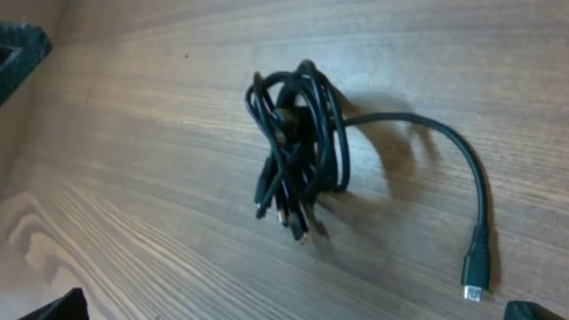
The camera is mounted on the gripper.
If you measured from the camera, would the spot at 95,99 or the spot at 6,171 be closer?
The spot at 95,99.
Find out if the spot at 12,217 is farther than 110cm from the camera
no
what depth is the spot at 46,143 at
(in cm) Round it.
The depth is 78cm.
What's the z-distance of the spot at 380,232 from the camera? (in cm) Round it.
Somewhere near 32cm.
